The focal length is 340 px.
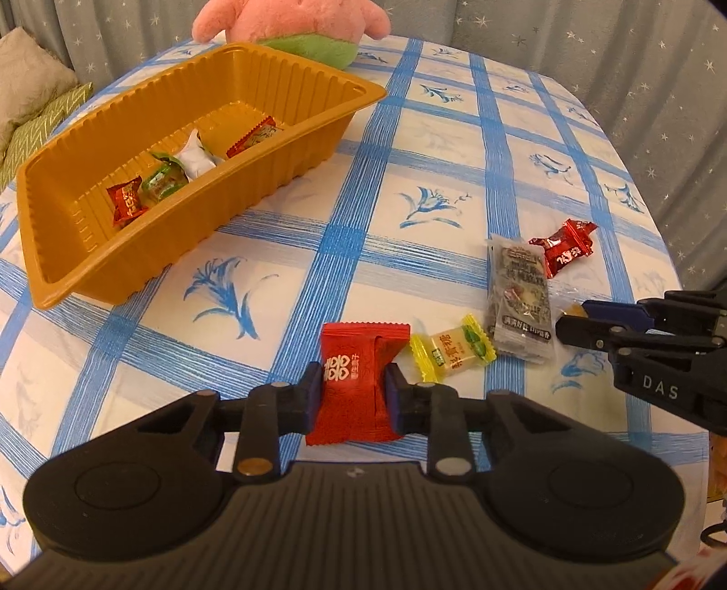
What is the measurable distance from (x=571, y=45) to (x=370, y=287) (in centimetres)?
70.4

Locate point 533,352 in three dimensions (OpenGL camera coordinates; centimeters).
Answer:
(10.3, -3.7, -17.3)

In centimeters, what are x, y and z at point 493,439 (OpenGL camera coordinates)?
(3.7, -4.0, -7.8)

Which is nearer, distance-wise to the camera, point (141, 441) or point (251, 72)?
point (141, 441)

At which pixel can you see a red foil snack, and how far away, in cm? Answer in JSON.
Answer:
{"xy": [564, 248], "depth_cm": 22.1}

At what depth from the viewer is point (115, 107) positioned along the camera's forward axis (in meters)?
0.227

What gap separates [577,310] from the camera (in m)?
0.192

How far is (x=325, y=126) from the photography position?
8.59 inches

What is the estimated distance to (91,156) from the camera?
0.232 meters

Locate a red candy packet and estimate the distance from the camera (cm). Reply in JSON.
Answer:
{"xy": [359, 363], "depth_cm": 14.8}

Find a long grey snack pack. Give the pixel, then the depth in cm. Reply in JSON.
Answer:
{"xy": [520, 295], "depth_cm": 18.6}

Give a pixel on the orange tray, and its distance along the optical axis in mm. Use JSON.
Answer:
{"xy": [255, 191], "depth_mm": 224}

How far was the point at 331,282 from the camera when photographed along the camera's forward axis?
8.24 inches

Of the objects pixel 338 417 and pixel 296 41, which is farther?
pixel 296 41

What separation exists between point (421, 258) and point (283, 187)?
12.1cm

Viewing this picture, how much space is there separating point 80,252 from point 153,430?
22.0cm

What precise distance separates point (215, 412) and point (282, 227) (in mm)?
168

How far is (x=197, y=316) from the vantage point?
19.0cm

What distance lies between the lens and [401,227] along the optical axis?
0.783ft

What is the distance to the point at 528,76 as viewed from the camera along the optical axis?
0.479 m

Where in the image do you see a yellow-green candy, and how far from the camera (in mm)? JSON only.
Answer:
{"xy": [452, 354], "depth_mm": 174}

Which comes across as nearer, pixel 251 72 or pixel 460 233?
pixel 460 233
